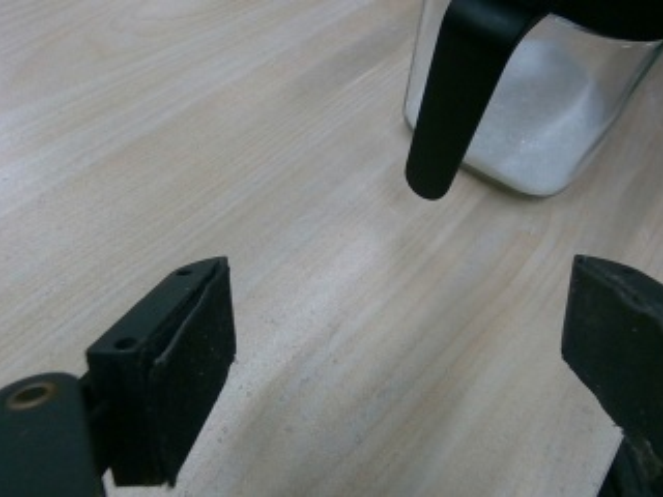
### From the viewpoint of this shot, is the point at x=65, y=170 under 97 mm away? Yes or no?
No.

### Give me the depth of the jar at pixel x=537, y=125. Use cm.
13.8 cm.

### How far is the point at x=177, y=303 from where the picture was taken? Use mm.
76 mm.

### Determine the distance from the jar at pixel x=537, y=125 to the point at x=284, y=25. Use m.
0.138 m.

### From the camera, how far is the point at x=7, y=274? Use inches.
5.6 in.

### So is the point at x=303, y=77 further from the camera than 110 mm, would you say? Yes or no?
Yes.

